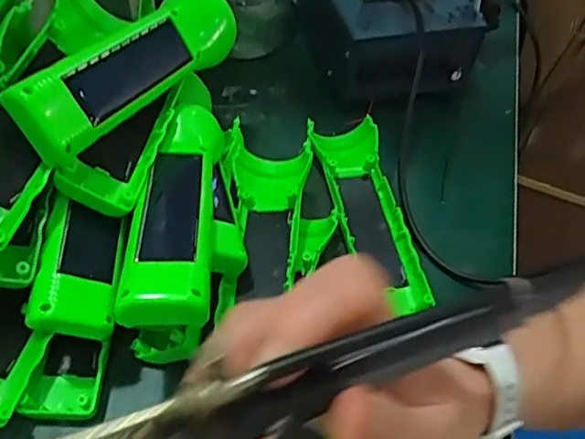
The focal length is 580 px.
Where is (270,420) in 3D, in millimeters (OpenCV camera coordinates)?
(-6, 55, 159)

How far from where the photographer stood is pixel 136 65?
1.078 feet

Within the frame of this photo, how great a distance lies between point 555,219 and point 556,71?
242 millimetres

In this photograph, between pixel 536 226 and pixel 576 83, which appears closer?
pixel 576 83

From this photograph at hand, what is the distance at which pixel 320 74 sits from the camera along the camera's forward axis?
49.4 cm

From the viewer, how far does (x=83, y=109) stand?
11.41 inches

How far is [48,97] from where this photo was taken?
275 millimetres

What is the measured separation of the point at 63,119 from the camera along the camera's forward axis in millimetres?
279

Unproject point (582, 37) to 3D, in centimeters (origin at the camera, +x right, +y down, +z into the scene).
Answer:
(27.9, -17.4, 55.8)

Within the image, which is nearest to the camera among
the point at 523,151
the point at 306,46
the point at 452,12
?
the point at 452,12

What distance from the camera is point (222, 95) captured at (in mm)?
481

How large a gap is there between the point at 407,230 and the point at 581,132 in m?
0.37

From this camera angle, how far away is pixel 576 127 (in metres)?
0.63

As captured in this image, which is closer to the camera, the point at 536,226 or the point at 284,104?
the point at 284,104

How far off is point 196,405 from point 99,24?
27.3 centimetres

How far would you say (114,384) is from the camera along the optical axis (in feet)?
1.08

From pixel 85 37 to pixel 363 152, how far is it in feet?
0.66

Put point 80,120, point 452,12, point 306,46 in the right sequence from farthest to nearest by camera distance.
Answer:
point 306,46, point 452,12, point 80,120

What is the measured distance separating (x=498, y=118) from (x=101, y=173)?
33.1cm

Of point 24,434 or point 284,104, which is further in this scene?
point 284,104

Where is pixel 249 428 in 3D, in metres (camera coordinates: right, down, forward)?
(-0.012, 0.057, 0.157)

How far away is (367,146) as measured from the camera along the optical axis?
0.43 m

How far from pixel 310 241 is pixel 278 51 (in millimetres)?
200
